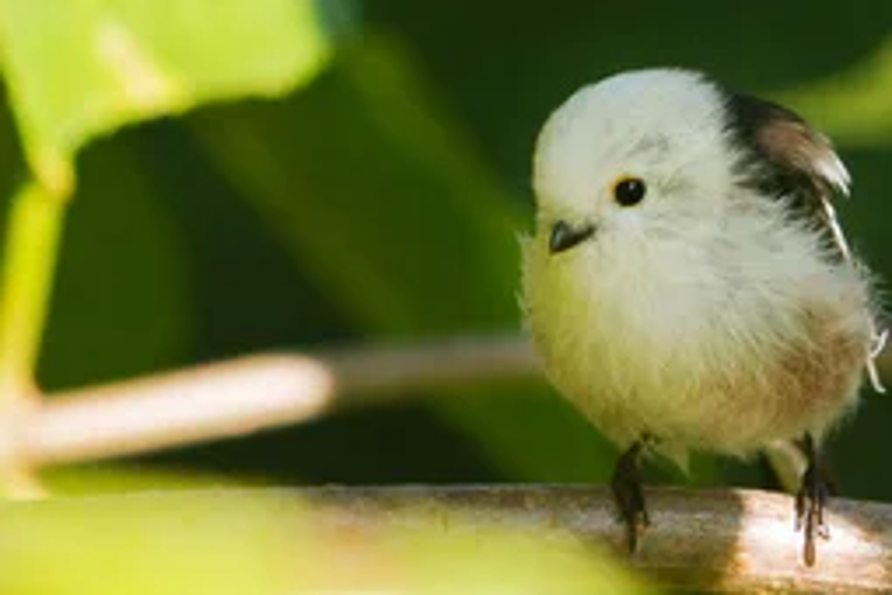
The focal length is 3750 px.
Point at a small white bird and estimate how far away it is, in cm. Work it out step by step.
Location: (697, 281)
Opposite edges: (620, 75), (806, 561)
Apparent span = sqrt((806 - 620)**2 + (561 - 75)**2) = 520 px
Physical span ~ 7.6 cm
Depth = focal length * physical span / apparent span = 3750 * 7.6 / 520 = 54.8 cm
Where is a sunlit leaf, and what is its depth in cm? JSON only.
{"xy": [124, 1], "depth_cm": 43.9}
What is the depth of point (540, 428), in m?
0.54
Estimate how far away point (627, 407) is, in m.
0.52
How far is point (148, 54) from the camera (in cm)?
43.2
